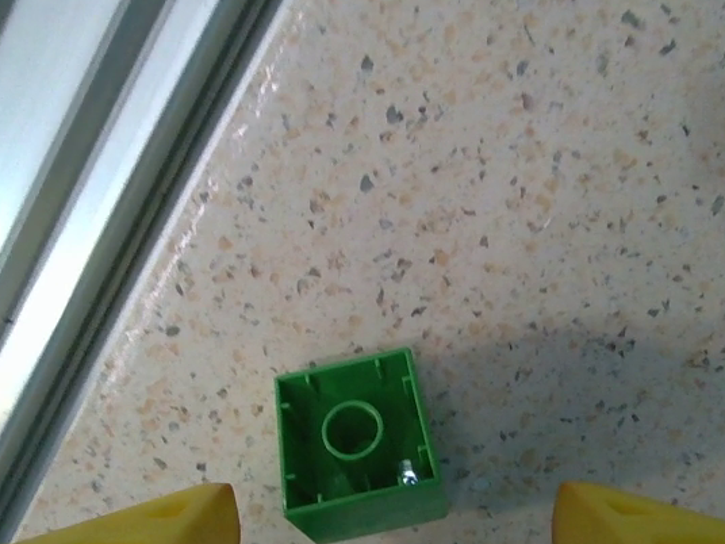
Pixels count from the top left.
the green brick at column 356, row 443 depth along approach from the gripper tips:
1.1 inches.
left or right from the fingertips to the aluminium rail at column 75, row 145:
Left.
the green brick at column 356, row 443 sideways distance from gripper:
0.3 inches to the left.
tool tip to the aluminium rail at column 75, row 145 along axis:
2.2 inches.
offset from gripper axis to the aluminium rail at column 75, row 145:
2.8 inches to the left and 2.1 inches up.
